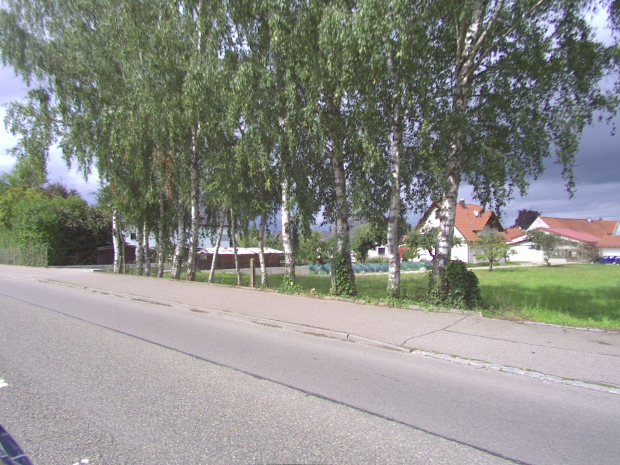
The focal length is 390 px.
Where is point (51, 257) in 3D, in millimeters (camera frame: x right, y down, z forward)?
(-15796, 1484, 22958)

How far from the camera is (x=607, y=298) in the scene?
18212mm

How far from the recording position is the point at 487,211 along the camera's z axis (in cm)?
968

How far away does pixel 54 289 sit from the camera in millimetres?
12371

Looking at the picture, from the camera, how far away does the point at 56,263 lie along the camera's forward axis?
76.7 feet

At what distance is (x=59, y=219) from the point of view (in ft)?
74.8

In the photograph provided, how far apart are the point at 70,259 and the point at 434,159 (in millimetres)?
24369

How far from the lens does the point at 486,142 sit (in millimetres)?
8048

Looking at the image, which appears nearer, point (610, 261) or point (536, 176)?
point (536, 176)

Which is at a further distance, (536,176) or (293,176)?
(293,176)

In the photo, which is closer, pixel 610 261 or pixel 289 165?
pixel 289 165

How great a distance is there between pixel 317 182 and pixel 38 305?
7125 mm

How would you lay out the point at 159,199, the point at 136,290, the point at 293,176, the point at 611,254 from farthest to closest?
the point at 611,254, the point at 159,199, the point at 136,290, the point at 293,176

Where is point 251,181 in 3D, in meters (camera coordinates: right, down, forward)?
(-1.79, -1.51, 11.80)

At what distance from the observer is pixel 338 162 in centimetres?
920

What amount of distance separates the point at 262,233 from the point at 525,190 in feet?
22.0

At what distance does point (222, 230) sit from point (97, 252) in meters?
16.4

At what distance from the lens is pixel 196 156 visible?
44.1 feet

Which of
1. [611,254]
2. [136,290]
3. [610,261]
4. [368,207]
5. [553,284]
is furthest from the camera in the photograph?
[611,254]

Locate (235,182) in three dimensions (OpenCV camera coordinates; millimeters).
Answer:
(-2067, -1348, 10636)

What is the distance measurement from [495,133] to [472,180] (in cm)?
156

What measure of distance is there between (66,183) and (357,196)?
101 feet

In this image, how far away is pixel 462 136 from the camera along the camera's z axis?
7.62 metres
